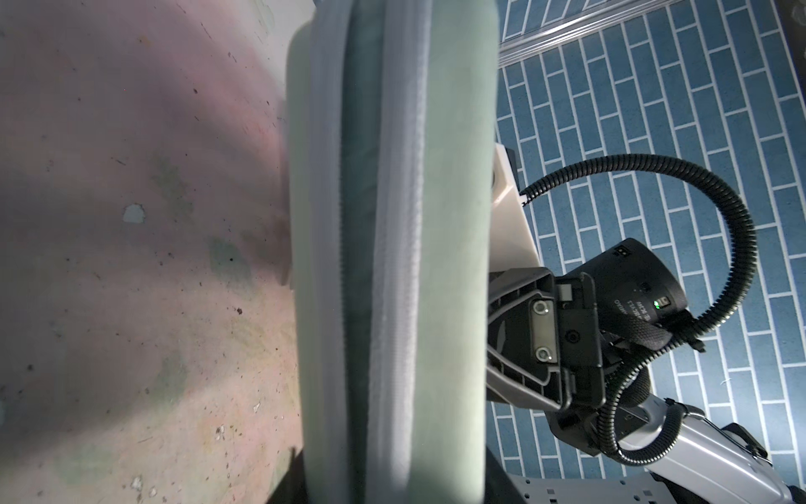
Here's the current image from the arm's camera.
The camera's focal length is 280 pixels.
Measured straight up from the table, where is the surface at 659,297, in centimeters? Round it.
About 27 centimeters.
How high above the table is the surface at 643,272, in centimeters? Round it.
About 27 centimeters.
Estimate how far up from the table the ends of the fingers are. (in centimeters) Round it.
About 13 centimeters.
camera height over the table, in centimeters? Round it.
About 16 centimeters.
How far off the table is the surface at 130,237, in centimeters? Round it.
About 0 centimeters.
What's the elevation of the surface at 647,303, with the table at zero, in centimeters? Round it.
About 26 centimeters.
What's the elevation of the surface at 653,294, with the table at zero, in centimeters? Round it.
About 27 centimeters.
